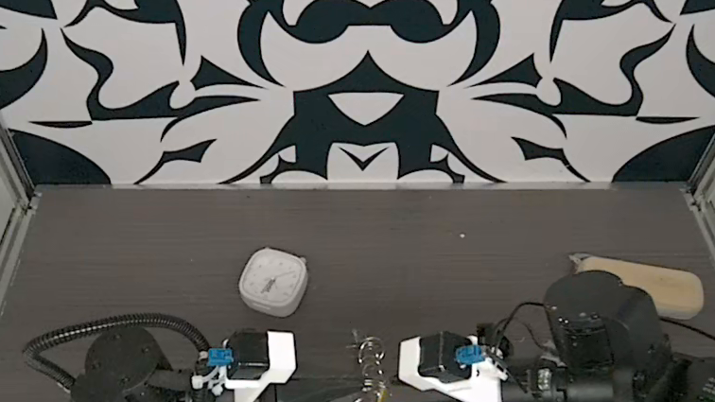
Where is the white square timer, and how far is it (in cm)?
(272, 281), 106.4 cm
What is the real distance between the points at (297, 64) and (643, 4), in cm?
50.5
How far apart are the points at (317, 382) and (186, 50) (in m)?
0.66
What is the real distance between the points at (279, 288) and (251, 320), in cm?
6.6
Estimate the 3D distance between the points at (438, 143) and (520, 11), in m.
0.26
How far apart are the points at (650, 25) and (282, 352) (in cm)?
82.1
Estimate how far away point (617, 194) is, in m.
1.25
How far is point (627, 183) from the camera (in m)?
1.26
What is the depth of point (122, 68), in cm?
109.2
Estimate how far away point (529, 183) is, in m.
1.26
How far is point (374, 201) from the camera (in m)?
1.24
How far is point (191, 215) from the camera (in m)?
1.23
